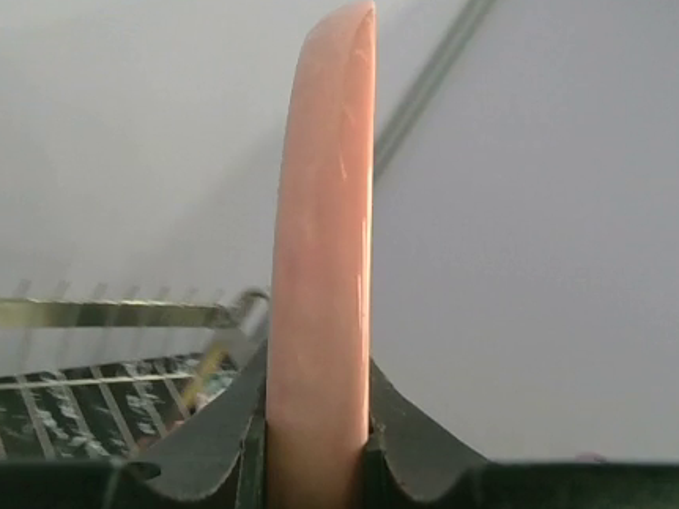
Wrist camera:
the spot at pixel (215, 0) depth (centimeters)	65.5
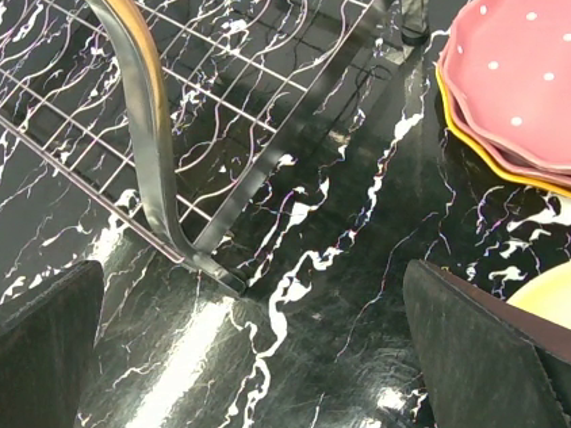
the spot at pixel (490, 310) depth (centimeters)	10.4
